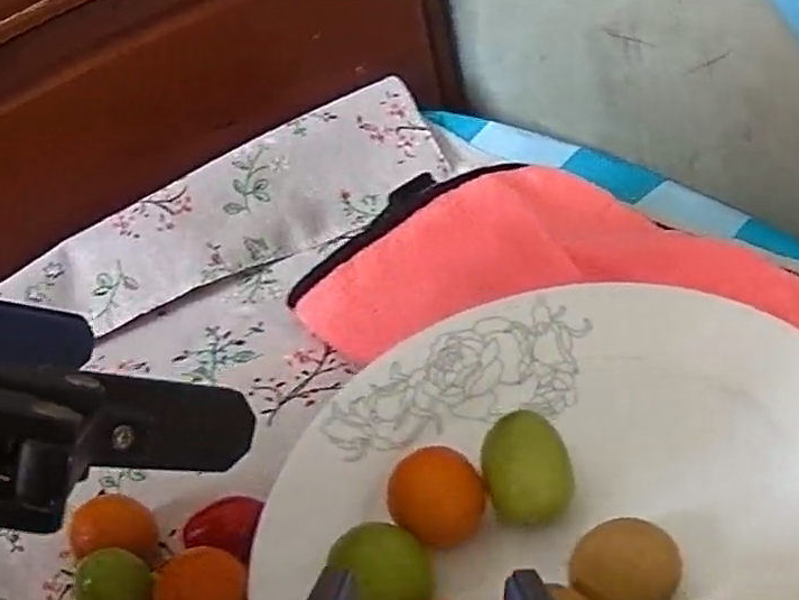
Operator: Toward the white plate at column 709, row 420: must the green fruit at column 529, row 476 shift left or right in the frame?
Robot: Right.
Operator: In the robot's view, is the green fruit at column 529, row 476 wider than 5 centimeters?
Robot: No.
